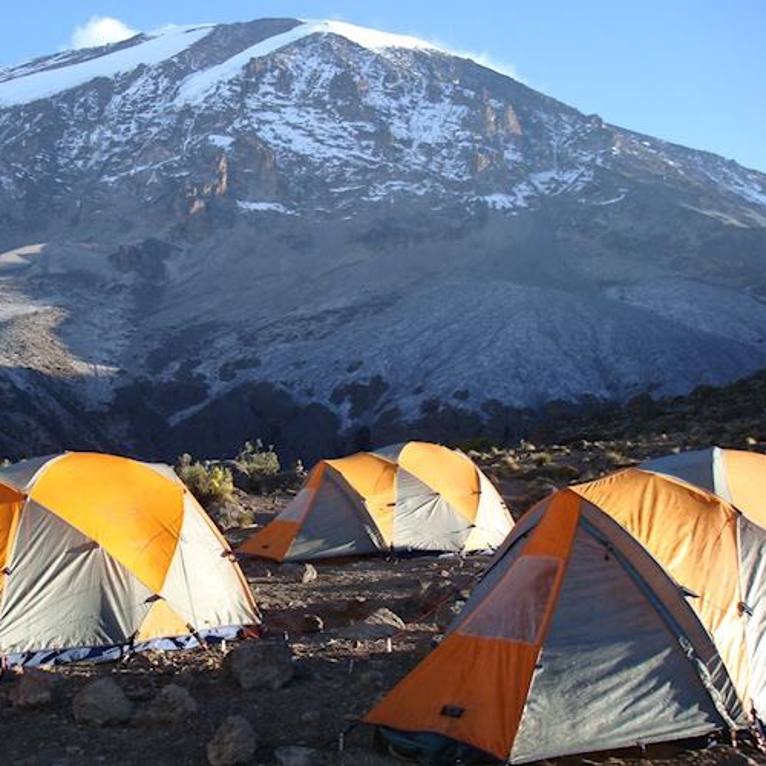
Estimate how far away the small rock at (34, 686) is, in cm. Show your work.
Edge pixels: (11, 690), (53, 690)
True span ≈ 29.5 cm
Span in the image = 53 - 11 = 42 px
Focal length ≈ 980 px
Distance = focal length * true span / span in the image = 980 * 29.5 / 42 = 688.3 cm
